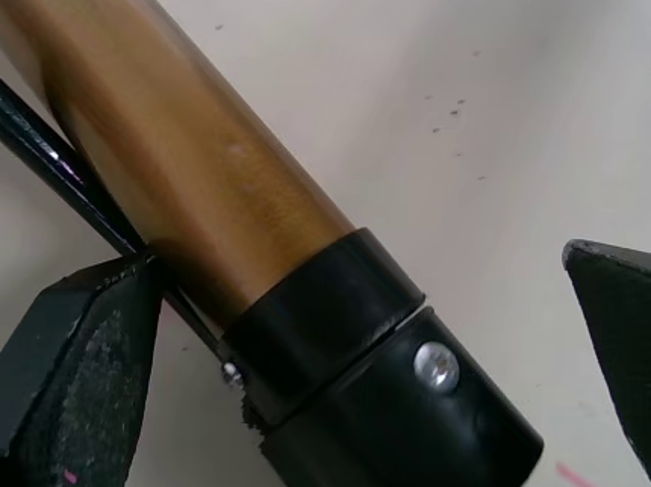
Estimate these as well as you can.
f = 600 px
[INFO] distance camera to pixel (46, 360): 0.064 meters
[INFO] real distance pixel (91, 153) to pixel (535, 141): 0.106 meters
[INFO] distance camera to pixel (140, 268): 0.088 meters
[INFO] pixel (285, 481) vs pixel (535, 141) nearer: pixel (285, 481)
[INFO] camera-to-pixel (91, 153) distance: 0.095 meters
[INFO] pixel (100, 478) distance from viewpoint: 0.073 meters
[INFO] pixel (285, 481) to pixel (140, 268) dist: 0.039 meters
[INFO] pixel (612, 17) depth (from camera): 0.177 meters
